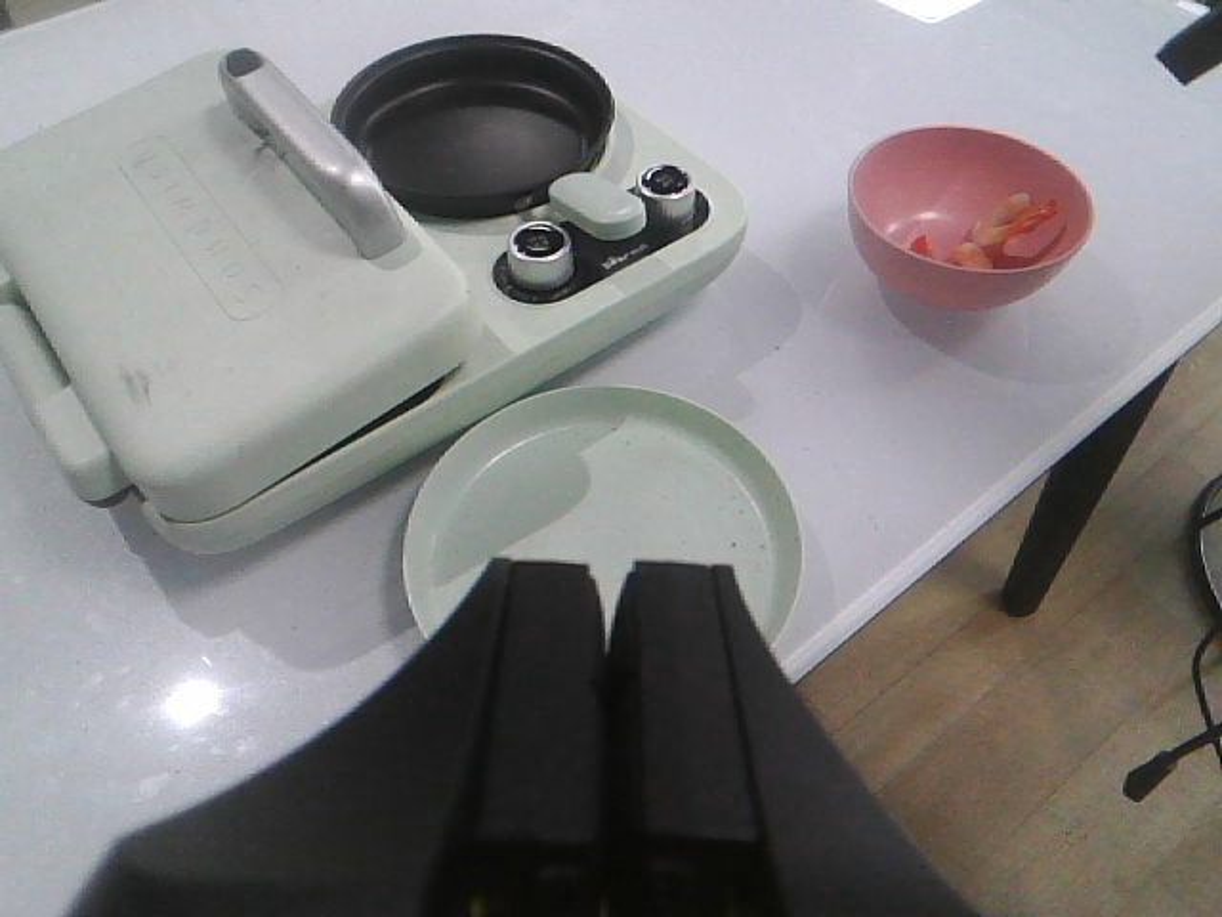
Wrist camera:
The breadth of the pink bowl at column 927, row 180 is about 13.7 centimetres.
